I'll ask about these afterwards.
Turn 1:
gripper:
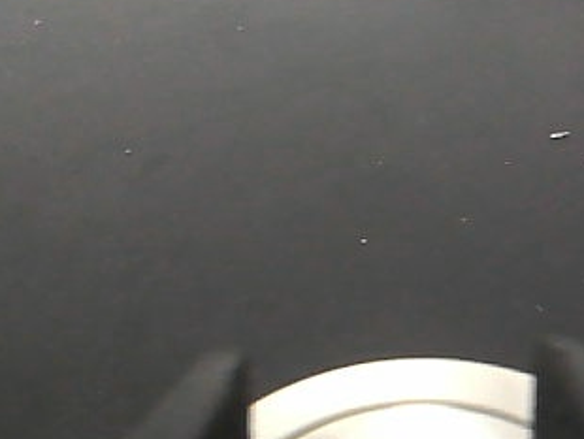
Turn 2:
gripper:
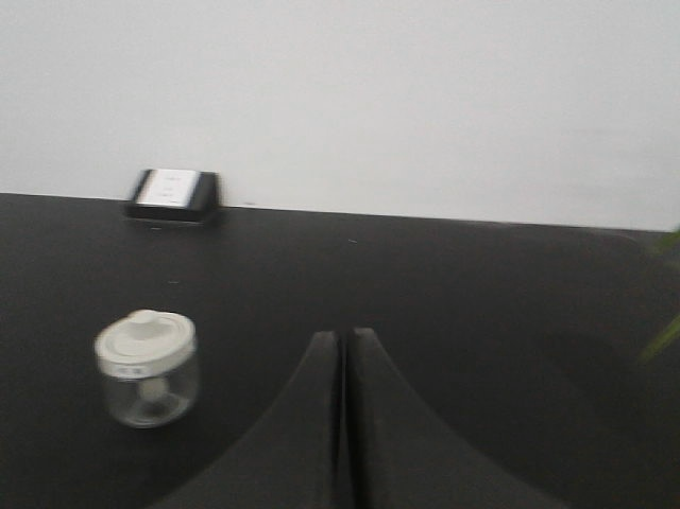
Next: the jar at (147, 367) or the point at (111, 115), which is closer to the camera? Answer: the jar at (147, 367)
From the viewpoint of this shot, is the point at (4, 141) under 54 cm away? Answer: no
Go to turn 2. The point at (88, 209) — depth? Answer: ~100 cm
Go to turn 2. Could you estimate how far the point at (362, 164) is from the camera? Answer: ~93 cm
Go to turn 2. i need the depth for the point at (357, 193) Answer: ~96 cm
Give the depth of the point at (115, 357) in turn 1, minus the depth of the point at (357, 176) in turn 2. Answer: -66 cm
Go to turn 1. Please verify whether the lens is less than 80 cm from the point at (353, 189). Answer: yes
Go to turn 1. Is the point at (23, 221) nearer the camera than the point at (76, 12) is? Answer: yes
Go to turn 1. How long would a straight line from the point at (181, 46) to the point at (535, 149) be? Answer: ~20 cm
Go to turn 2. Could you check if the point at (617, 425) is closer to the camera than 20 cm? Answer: no
